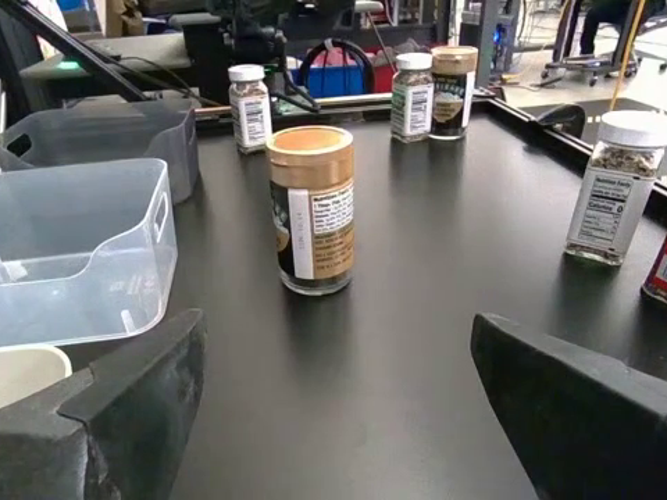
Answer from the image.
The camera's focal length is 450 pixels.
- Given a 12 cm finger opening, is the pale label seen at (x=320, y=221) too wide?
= No
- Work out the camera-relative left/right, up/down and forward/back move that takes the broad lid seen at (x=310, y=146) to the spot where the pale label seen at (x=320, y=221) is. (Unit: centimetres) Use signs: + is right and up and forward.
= (1, -5, 2)
